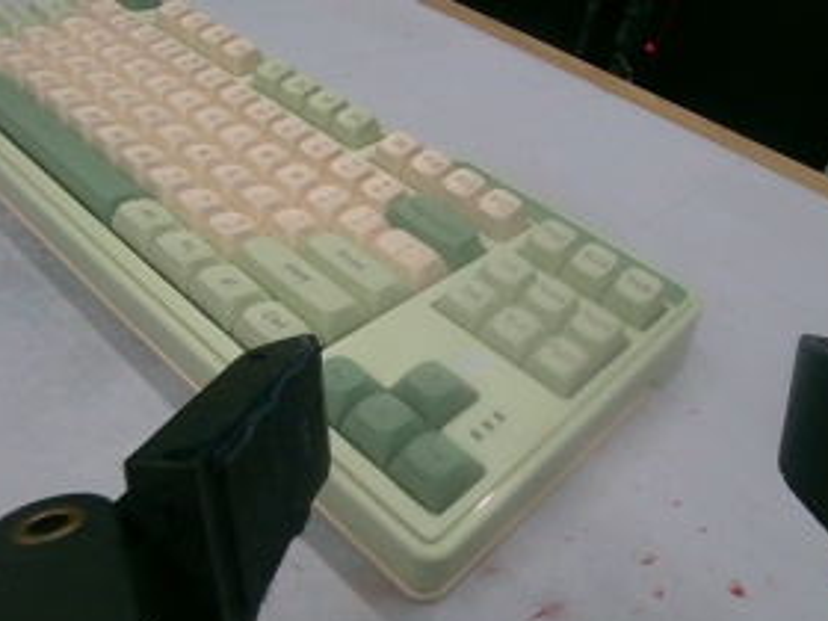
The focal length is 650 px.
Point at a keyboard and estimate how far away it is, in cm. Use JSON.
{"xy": [258, 217], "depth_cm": 23.3}
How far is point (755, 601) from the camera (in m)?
0.190
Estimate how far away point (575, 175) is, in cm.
37.2
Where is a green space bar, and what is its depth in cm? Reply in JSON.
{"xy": [90, 178], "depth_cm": 22.8}
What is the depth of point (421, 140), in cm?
36.7
